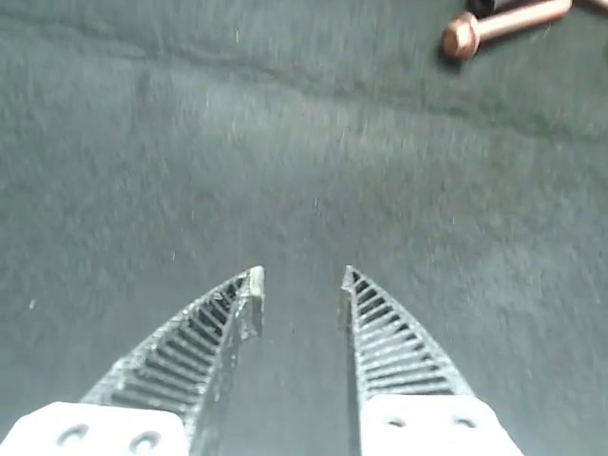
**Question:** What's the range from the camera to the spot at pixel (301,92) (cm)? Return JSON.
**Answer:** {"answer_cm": 21.3}

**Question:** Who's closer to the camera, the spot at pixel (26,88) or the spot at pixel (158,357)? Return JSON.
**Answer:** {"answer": "spot at pixel (158,357)"}

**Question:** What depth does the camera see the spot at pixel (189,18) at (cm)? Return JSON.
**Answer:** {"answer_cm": 21.5}

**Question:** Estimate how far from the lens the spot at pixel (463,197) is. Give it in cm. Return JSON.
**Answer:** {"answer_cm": 21.1}

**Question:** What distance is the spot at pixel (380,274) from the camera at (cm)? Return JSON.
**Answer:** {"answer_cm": 20.1}

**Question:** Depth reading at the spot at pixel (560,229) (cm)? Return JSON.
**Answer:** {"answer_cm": 21.2}

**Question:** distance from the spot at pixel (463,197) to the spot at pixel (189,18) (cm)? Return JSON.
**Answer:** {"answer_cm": 16.2}

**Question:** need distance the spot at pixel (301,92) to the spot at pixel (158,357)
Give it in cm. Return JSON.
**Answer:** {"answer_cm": 15.7}

